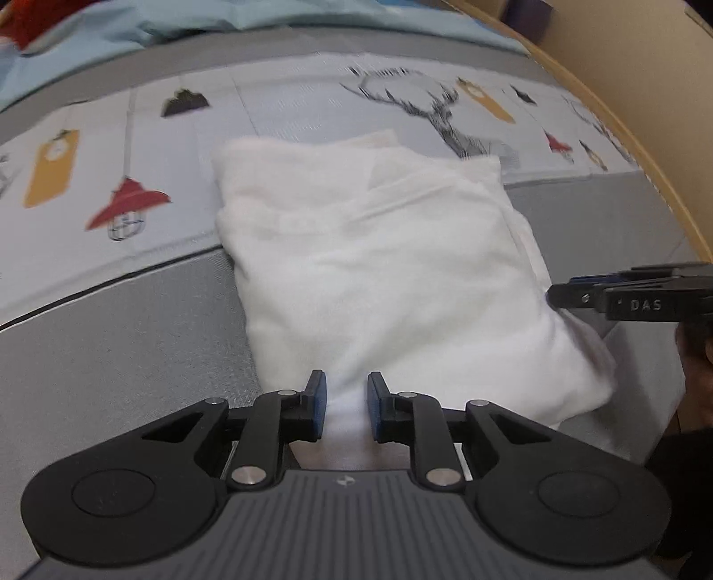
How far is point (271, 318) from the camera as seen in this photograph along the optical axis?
0.560 ft

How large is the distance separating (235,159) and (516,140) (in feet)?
1.278

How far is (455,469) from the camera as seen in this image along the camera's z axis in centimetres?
6.2

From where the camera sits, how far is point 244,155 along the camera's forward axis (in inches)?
9.30

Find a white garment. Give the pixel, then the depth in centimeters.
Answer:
(379, 267), 20.1 centimeters

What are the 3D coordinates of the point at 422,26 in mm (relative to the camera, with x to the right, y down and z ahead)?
(169, -623, 553)

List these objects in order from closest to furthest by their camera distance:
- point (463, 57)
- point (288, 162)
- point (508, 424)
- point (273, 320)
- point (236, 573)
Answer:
point (236, 573) → point (508, 424) → point (273, 320) → point (288, 162) → point (463, 57)

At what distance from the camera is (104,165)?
241 mm

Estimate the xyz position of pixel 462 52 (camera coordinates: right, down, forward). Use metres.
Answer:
(0.254, -0.549, 0.555)

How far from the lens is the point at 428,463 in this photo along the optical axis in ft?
0.213

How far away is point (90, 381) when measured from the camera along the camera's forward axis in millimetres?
164

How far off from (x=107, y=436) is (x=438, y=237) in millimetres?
254

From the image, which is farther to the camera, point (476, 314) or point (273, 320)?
point (476, 314)

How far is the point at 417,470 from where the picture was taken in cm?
6.2

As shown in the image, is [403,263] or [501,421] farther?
[403,263]

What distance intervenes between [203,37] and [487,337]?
61.2 cm

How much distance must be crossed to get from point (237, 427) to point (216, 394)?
0.104 metres

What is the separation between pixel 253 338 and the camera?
0.566 ft
